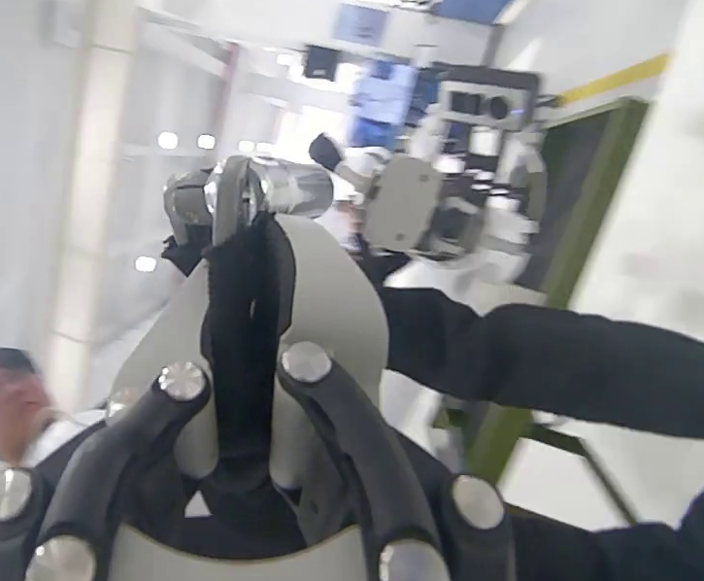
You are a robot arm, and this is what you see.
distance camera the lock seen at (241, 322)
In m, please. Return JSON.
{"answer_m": 0.10}
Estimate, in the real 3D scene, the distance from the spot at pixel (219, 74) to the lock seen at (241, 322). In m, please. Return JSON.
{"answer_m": 6.19}
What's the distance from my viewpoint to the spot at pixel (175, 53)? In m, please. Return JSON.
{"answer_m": 4.54}
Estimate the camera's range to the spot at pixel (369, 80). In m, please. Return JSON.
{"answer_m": 4.91}
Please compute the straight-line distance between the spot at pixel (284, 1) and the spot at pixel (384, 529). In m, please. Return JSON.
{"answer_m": 5.18}
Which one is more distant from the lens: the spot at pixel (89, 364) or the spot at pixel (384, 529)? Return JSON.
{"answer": "spot at pixel (89, 364)"}
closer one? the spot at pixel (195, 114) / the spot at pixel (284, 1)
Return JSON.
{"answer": "spot at pixel (284, 1)"}
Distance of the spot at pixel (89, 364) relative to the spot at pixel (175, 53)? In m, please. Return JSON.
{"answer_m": 3.49}
